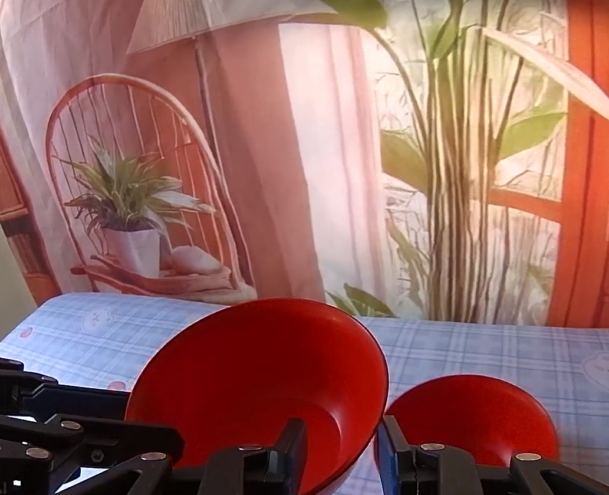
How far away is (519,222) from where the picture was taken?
424mm

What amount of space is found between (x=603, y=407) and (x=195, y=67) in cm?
56.7

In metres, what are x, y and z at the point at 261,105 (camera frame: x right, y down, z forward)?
(-0.052, -0.168, 0.502)

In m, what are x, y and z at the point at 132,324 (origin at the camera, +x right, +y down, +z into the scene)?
(-0.229, 0.094, 0.549)

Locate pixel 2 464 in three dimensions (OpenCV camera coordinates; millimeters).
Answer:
(-85, 53, 89)

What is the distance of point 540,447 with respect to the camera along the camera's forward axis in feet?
0.766

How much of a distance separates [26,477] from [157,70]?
1.778ft

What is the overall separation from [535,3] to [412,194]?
24.9 cm

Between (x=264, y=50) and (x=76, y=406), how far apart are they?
41.6 cm

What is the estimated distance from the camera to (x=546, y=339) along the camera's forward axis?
0.387 metres

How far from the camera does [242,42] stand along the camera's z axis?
469 mm

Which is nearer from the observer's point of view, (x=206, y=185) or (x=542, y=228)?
(x=542, y=228)

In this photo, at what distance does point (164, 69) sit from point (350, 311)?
16.13 inches

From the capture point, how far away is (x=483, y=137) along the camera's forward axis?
40.5cm

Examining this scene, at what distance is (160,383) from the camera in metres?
0.178

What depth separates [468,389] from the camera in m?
0.291

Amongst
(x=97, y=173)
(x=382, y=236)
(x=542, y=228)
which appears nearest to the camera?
(x=542, y=228)

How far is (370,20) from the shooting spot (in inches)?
15.86

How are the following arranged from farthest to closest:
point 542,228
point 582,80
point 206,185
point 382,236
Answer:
point 206,185 > point 382,236 > point 542,228 > point 582,80

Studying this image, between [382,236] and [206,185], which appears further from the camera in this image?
[206,185]

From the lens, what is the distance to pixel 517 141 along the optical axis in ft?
1.280

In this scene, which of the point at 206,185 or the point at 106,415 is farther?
the point at 206,185
